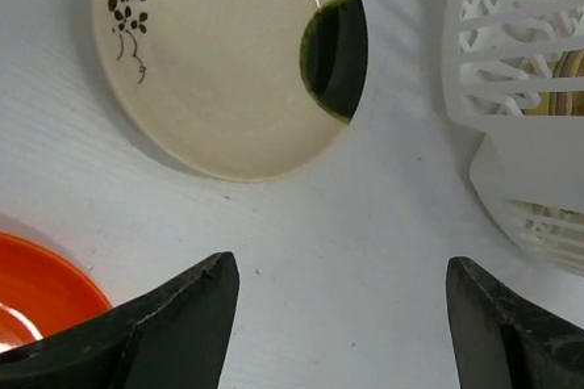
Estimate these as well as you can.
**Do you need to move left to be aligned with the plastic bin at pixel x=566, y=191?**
No.

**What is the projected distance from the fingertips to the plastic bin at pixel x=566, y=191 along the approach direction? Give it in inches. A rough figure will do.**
5 inches.

